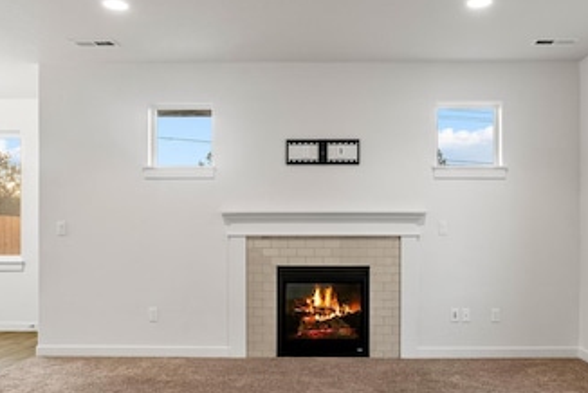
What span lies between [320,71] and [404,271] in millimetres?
1967

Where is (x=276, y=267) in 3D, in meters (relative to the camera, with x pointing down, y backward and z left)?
(0.66, -4.97, 0.14)

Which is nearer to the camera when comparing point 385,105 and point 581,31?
point 581,31

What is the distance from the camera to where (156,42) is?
4656 mm

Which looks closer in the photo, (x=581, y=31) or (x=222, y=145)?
(x=581, y=31)

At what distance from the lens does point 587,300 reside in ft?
14.8

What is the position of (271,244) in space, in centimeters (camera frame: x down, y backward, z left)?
(45, -498, 19)

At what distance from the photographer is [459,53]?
15.4ft

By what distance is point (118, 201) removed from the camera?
16.8ft

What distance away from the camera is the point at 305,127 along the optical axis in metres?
5.03

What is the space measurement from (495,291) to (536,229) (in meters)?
0.67

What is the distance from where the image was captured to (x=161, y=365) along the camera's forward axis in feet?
15.3

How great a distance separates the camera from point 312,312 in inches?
196

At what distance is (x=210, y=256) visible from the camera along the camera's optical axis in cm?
501

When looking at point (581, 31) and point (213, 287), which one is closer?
point (581, 31)

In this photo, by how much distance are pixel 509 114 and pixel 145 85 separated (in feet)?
10.9

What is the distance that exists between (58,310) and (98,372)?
3.06 ft

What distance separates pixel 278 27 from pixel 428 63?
1.50 m

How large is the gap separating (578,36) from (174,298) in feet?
13.3

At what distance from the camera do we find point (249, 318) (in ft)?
16.2

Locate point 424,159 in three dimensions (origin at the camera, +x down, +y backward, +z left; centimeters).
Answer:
(-33, -491, -120)
